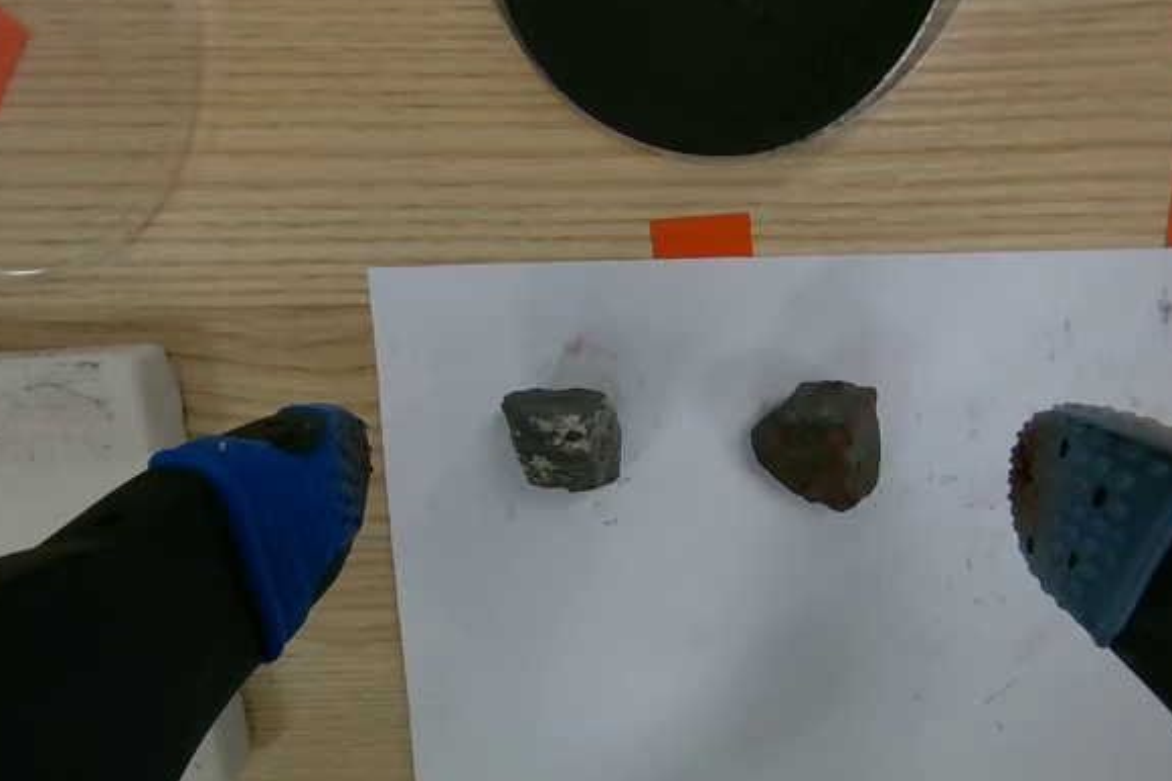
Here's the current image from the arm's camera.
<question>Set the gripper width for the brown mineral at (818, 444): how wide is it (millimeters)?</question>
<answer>Approximately 25 millimeters.</answer>
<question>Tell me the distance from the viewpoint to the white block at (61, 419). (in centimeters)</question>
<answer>Approximately 15.8 centimeters.</answer>
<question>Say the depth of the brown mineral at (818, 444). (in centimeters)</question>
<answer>Approximately 15.0 centimeters.</answer>
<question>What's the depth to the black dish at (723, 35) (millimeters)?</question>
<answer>Approximately 147 millimeters.</answer>
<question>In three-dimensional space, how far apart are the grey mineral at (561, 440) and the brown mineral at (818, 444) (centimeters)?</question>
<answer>Approximately 4.8 centimeters.</answer>
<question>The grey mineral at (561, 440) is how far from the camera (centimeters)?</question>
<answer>Approximately 14.6 centimeters.</answer>
